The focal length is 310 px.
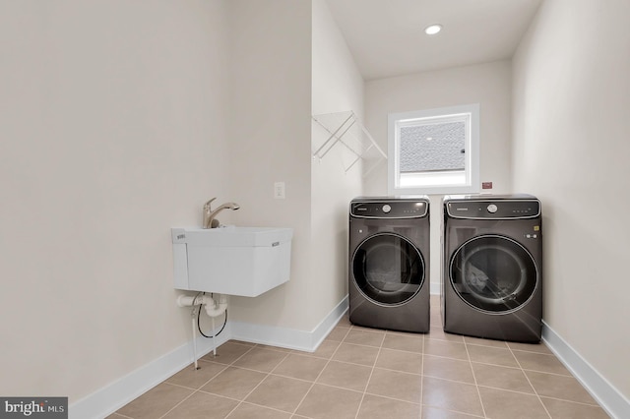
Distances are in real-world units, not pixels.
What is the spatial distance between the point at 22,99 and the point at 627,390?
2.54 meters

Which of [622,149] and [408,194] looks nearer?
[622,149]

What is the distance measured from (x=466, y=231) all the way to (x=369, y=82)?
84.0 inches

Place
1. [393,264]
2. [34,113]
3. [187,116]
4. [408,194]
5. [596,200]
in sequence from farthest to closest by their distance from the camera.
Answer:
[408,194] > [393,264] > [187,116] > [596,200] > [34,113]

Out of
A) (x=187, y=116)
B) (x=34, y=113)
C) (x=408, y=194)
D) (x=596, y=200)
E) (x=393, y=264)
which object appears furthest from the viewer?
(x=408, y=194)

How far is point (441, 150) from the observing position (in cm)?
343

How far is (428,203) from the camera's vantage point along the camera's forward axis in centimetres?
228

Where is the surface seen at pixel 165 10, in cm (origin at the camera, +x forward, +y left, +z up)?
(166, 79, 105)

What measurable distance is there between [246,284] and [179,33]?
1435 mm

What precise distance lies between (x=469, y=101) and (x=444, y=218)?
1.61 meters

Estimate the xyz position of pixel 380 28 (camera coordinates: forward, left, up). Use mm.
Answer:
(2562, -534, 1481)

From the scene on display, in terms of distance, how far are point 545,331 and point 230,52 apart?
9.38 ft

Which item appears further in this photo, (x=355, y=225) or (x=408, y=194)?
(x=408, y=194)

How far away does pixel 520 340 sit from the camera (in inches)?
82.8

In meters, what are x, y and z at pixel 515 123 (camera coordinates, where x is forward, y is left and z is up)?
(2.93, -1.87, 0.80)

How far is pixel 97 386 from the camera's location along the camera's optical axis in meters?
1.32

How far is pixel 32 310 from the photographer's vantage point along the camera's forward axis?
1.12m

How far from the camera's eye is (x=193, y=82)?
1860 mm

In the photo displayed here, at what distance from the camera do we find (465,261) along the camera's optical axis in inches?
87.7

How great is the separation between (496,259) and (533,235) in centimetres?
27

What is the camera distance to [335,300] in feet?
8.29

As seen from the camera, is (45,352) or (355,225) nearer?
(45,352)

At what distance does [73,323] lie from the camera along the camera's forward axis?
1.24 meters
